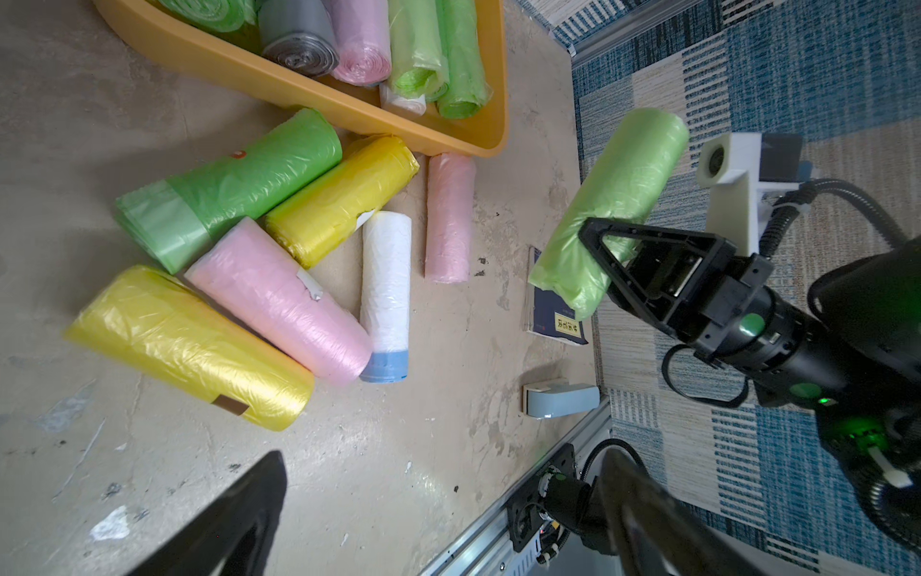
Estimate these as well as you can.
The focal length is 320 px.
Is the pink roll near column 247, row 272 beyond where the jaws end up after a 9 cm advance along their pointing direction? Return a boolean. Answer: true
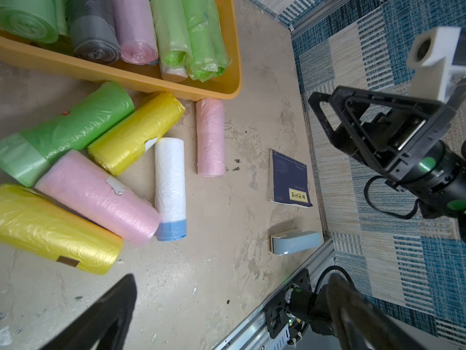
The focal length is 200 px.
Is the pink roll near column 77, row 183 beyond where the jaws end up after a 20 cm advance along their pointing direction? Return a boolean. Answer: false
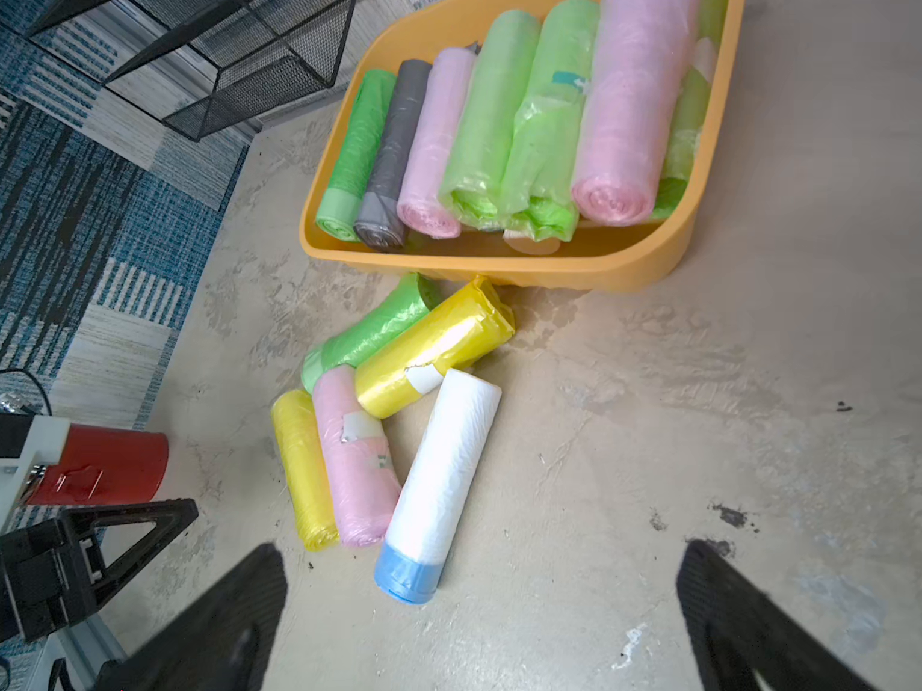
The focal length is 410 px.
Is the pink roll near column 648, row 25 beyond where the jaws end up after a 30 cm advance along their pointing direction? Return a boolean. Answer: false
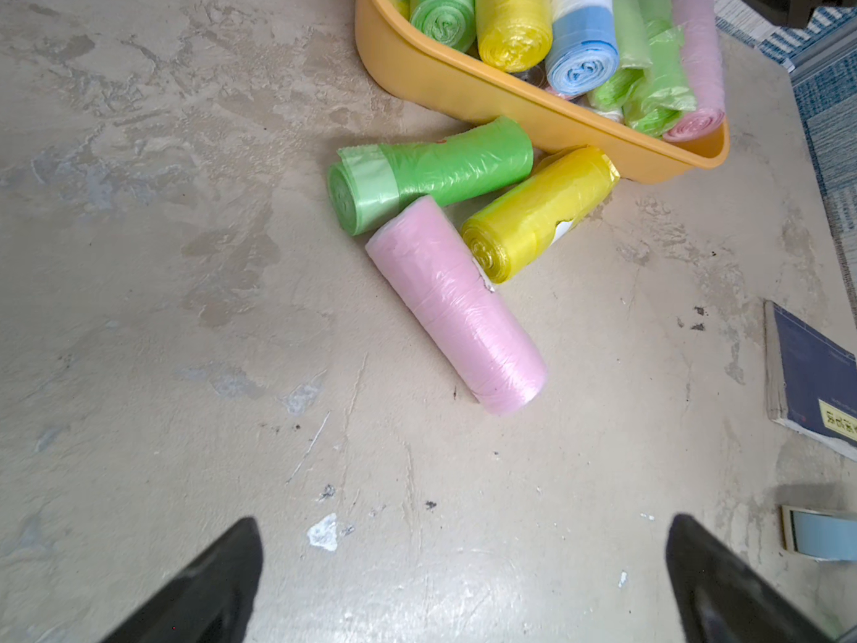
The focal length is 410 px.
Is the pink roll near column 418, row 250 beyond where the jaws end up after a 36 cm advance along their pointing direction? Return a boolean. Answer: false
